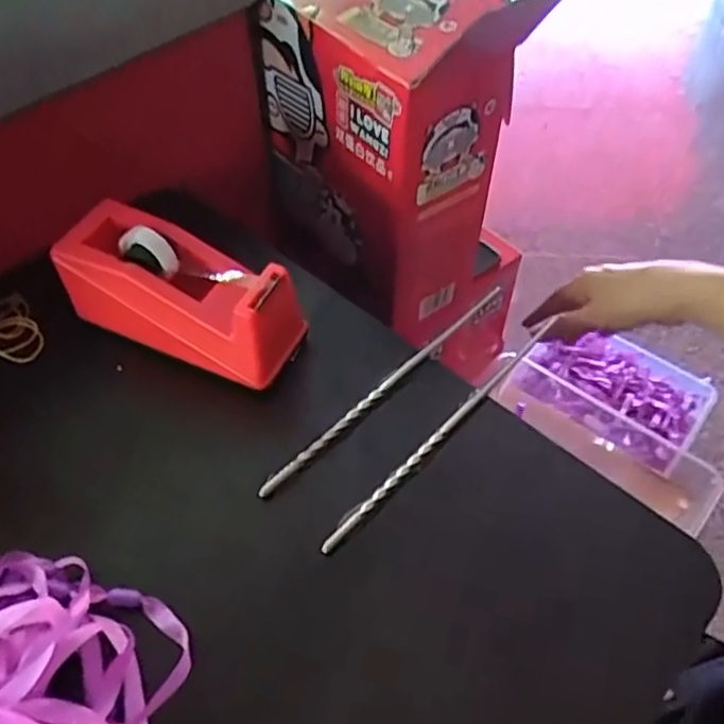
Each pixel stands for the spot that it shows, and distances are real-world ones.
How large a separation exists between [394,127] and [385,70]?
0.128 ft

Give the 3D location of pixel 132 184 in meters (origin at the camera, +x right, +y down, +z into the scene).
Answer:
(-0.254, -0.196, 0.761)

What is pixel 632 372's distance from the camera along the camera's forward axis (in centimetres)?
127.4

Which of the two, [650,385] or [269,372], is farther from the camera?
[650,385]

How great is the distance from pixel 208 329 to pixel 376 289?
26.0 cm

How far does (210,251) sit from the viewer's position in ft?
1.44

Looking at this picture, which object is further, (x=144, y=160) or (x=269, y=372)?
(x=144, y=160)

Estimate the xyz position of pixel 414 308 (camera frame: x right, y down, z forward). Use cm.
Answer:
(5.1, -5.2, 67.3)

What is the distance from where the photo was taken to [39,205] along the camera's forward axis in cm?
78.6

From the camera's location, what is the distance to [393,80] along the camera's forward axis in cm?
47.8

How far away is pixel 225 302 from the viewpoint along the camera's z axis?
1.347ft

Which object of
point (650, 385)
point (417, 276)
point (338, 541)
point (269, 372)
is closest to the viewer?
point (338, 541)

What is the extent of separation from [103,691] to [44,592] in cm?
5.8

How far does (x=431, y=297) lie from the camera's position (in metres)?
0.66

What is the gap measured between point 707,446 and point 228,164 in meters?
1.11

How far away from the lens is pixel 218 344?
42.3cm

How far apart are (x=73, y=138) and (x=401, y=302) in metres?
0.40

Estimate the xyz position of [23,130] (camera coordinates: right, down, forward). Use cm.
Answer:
(-36.0, -24.7, 73.4)

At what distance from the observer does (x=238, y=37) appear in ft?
1.99

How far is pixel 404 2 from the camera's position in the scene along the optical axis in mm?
521

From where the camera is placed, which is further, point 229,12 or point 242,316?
point 229,12

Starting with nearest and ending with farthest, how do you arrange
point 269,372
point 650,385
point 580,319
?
point 269,372
point 580,319
point 650,385

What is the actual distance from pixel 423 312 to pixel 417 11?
267 mm
